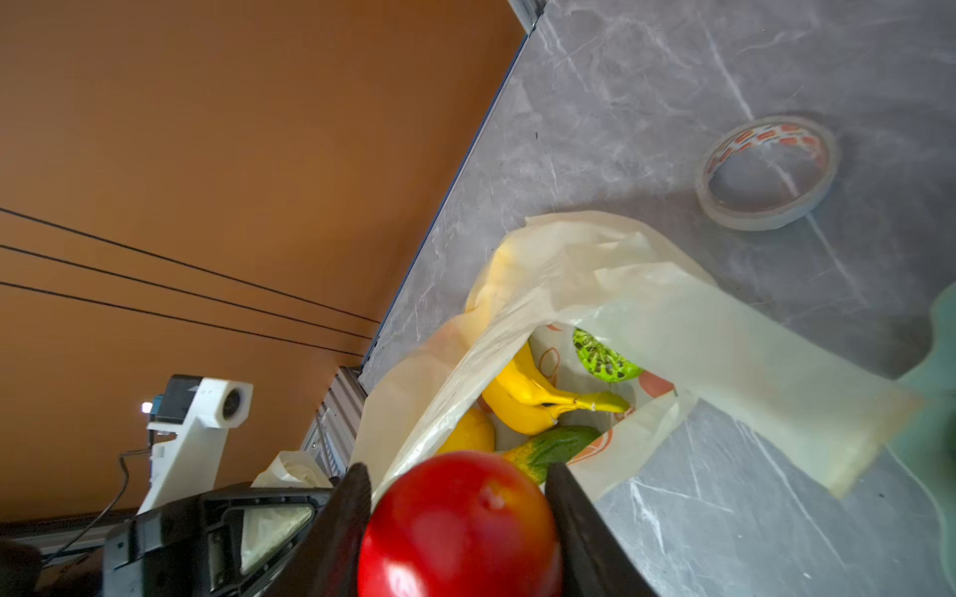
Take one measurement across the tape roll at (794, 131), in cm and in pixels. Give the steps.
Physical span: about 9.4 cm
Opposite edges: (746, 124), (790, 222)
Span in the image = sqrt((790 - 746)^2 + (222 - 124)^2) = 107 px
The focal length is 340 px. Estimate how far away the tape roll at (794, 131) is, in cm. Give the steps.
Depth = focal length * physical span / span in the image = 340 * 9.4 / 107 = 29.9 cm
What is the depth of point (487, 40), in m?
0.600
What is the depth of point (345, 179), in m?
0.534
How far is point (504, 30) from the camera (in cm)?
61.5
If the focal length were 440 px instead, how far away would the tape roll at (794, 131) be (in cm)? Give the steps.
Depth = focal length * physical span / span in the image = 440 * 9.4 / 107 = 38.7 cm
